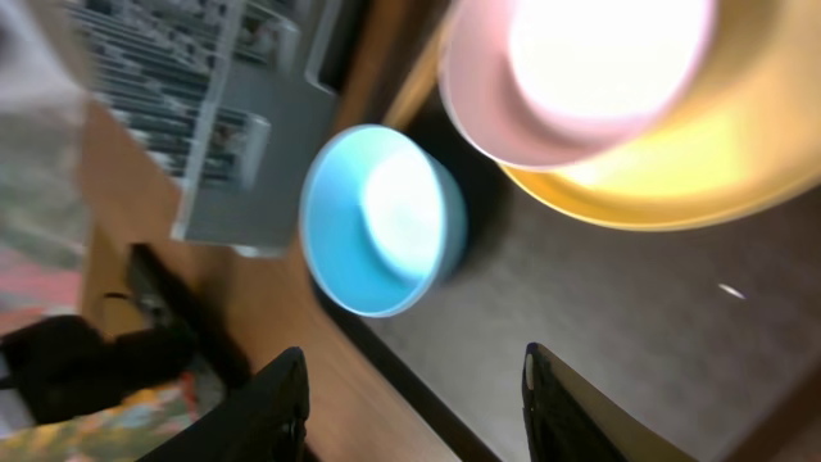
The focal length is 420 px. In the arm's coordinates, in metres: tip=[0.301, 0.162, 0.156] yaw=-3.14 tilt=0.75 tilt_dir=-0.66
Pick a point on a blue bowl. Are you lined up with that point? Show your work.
Blue bowl: at (386, 218)
Spot straight below the gripper: (586, 294)
Offset right in the picture: about -0.141 m
Offset up in the picture: about 0.043 m
Picture right, in the arm's axes = (cos(yaw), sin(yaw)) = (cos(-3.14), sin(-3.14)) = (-1.000, -0.002)
Picture up, in the arm's axes = (-sin(yaw), cos(yaw)) = (0.002, -1.000)
Move = offset right * picture right + offset up * picture up = -0.141 * (-1.000, -0.002) + 0.043 * (0.002, -1.000) = (0.141, -0.043) m
Target = tip + move = (0.301, 0.162) + (0.141, -0.043) = (0.442, 0.119) m
Length of the move = sqrt(0.141^2 + (-0.043)^2) = 0.147 m
Lined up (within 0.02 m)? 0.147 >= 0.02, so no
